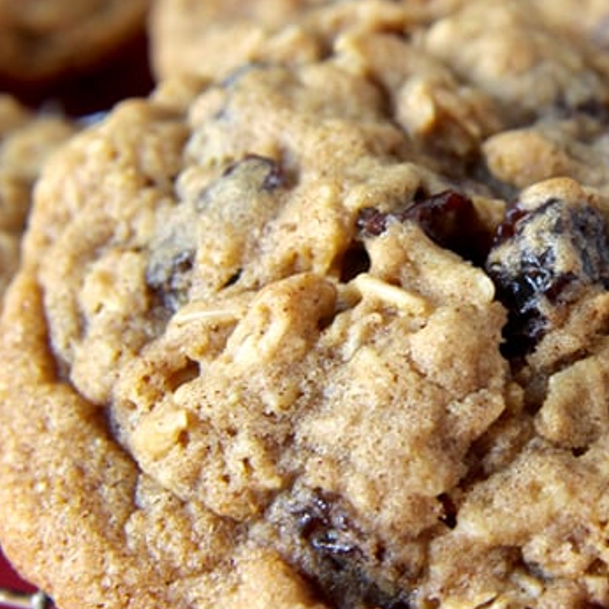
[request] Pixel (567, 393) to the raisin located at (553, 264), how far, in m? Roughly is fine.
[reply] 0.01 m
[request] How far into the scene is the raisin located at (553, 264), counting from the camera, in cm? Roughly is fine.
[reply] 15 cm
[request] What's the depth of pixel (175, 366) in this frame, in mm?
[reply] 148 mm
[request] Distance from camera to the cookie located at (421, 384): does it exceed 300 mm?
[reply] No
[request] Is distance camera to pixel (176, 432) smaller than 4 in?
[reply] No
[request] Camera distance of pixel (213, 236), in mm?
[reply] 152 mm
